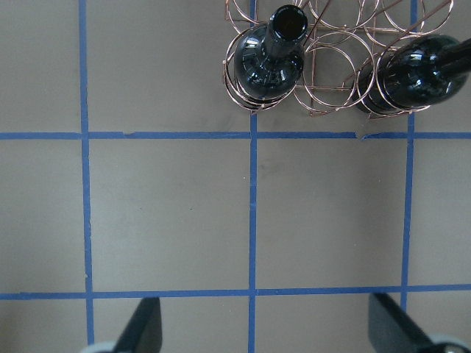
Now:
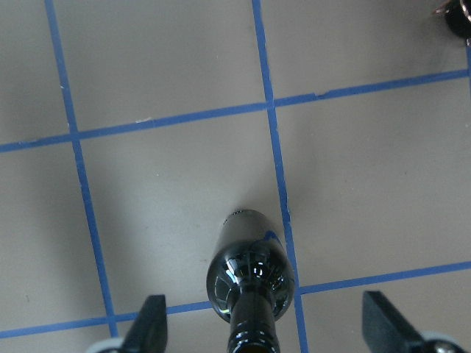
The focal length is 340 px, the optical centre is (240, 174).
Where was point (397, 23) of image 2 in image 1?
[197, 87]
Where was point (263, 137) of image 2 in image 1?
[75, 161]
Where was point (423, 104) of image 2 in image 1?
[211, 155]
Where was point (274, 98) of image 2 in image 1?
[89, 131]
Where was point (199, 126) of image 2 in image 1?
[22, 143]
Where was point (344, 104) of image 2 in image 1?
[147, 145]
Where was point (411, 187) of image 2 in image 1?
[195, 220]
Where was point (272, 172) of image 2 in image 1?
[80, 191]
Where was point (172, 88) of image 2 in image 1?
[3, 109]
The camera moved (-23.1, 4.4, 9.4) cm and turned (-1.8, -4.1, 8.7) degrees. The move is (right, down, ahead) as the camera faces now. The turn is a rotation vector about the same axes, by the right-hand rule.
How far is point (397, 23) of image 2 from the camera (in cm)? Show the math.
Match in image 1: (197, 87)
Lens distortion: small
Corrected for the turn = (197, 87) rotated by (1.8, 4.1, -8.7) degrees = (208, 82)
Shift in x = 208 − 397 = -189 px
Pixels from centre = 208 − 240 = -32 px
Depth = (focal length × move right − pixels from centre × move ahead) / shift = (340 × (-23.1) − (-32) × 9.4) / (-189) = (-7854 − (-300.8)) / (-189) = -7553.2 / (-189) = 40.0 cm
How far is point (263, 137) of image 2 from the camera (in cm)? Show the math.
Match in image 1: (75, 161)
Lens distortion: small
Corrected for the turn = (75, 161) rotated by (1.8, 4.1, -8.7) degrees = (103, 173)
Shift in x = 103 − 263 = -160 px
Pixels from centre = 103 − 240 = -137 px
Depth = (focal length × move right − pixels from centre × move ahead) / shift = (340 × (-23.1) − (-137) × 9.4) / (-160) = (-7854 − (-1287.8)) / (-160) = -6566.2 / (-160) = 41.0 cm
